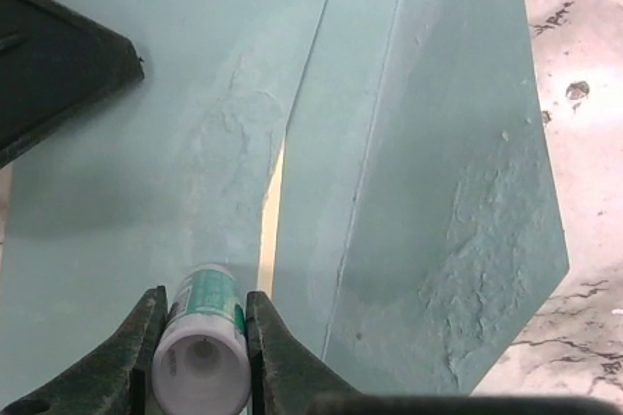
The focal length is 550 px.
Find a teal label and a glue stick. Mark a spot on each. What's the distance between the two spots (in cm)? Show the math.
Teal label: at (208, 293), depth ≈ 13.6 cm
Glue stick: at (199, 365), depth ≈ 11.1 cm
Offset in the image plane ≈ 1.2 cm
Depth offset = 13.6 − 11.1 = 2.5 cm
Distance = √(offset in the image plane² + depth offset²) = √(1.2² + 2.5²) = 2.8 cm
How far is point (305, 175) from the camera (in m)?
0.168
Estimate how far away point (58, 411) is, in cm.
7.2
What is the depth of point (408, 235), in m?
0.167
